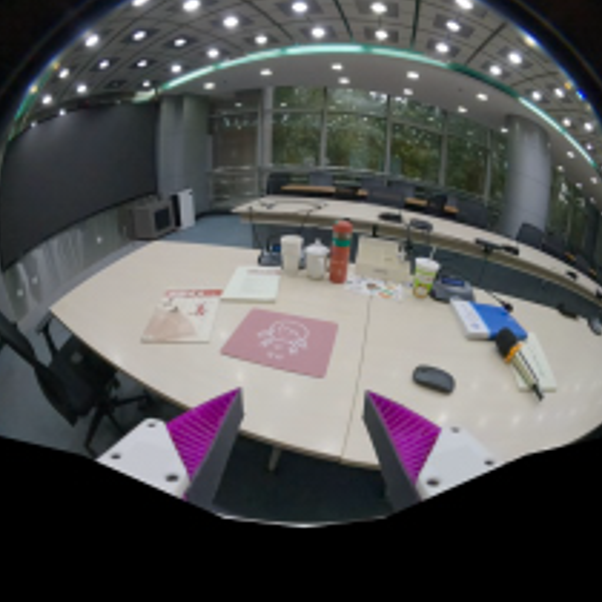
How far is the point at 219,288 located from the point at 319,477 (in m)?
0.94

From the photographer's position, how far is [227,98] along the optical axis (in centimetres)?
408.7

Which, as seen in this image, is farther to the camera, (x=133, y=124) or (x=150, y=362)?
(x=133, y=124)

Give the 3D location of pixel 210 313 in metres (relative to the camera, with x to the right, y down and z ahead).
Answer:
(-0.270, 0.039, 0.719)

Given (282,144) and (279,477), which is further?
(282,144)

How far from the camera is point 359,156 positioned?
4606mm

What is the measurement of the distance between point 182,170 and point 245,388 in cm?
505.3

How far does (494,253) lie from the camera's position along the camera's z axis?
1.61 m

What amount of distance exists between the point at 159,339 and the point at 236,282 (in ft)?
1.21

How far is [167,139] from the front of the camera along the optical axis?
3.56 metres

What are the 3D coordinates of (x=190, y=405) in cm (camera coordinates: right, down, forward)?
(-22.7, 21.4, 44.7)

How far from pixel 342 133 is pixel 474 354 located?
5327 mm

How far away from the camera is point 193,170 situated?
445.0 centimetres

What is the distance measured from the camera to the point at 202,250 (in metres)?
1.20

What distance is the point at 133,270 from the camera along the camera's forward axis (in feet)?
3.28

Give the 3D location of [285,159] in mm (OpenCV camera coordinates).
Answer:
(-356, -3134, 4915)

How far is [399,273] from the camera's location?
3.045 feet

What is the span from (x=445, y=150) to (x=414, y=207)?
2.37 metres

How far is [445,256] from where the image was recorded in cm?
282.0

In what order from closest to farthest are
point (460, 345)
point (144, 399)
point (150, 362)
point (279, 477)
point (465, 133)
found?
point (150, 362) < point (460, 345) < point (279, 477) < point (144, 399) < point (465, 133)

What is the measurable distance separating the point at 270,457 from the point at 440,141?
6.02 metres

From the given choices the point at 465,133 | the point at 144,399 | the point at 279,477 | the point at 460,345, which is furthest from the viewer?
the point at 465,133
